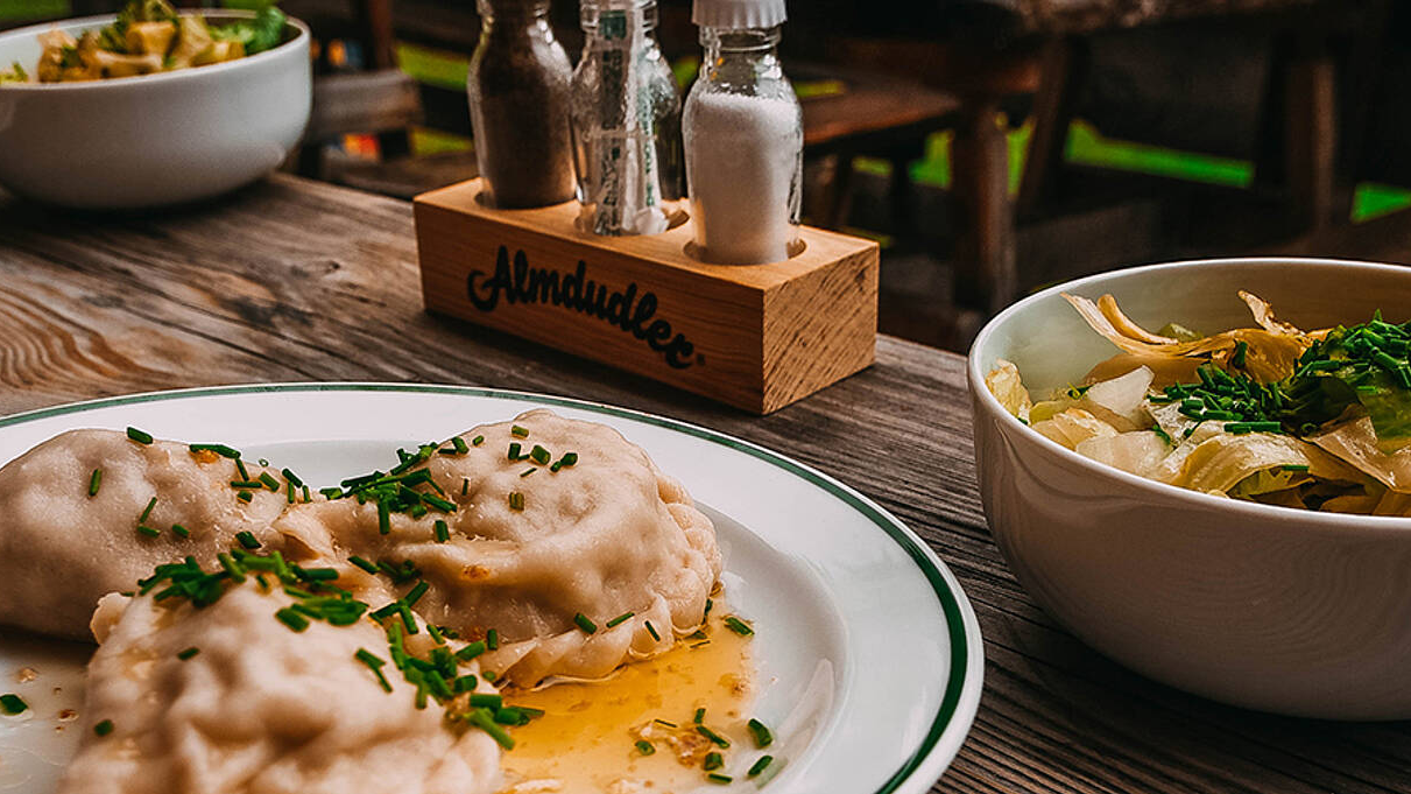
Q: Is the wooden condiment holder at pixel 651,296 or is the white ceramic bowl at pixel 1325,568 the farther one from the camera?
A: wooden condiment holder
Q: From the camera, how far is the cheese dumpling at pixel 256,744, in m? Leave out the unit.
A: 0.332
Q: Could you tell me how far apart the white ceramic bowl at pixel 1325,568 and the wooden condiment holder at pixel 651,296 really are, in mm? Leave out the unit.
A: 269
